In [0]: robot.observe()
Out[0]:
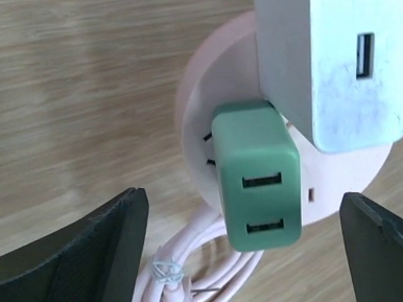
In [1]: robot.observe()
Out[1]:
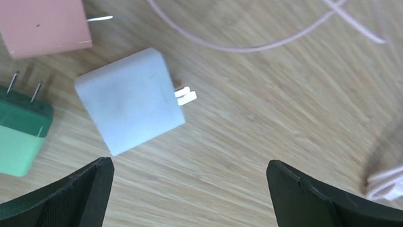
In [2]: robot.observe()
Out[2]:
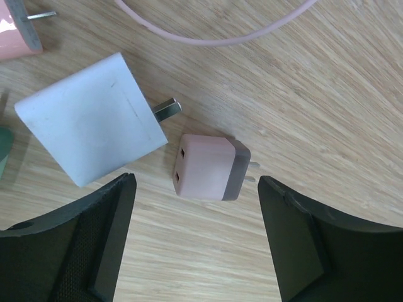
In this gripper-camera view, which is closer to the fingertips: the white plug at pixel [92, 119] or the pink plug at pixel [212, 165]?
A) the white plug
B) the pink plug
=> B)
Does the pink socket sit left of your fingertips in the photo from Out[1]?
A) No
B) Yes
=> B)
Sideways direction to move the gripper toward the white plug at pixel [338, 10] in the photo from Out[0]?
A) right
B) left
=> A)
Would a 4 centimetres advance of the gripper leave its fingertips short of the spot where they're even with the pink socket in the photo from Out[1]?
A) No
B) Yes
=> B)
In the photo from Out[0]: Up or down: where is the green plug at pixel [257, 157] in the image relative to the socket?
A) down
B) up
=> A)
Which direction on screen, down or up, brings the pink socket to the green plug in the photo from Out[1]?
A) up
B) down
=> B)
